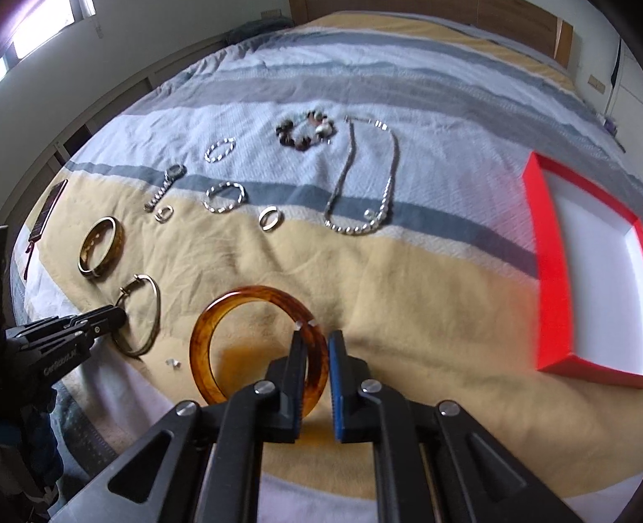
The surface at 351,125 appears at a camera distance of 25.6 centimetres.
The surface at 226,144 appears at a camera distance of 26.8 centimetres.
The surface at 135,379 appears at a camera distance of 13.4 centimetres.
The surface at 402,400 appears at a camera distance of 6.6 centimetres.
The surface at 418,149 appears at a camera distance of 22.4 centimetres.
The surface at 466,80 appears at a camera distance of 37.2 centimetres.
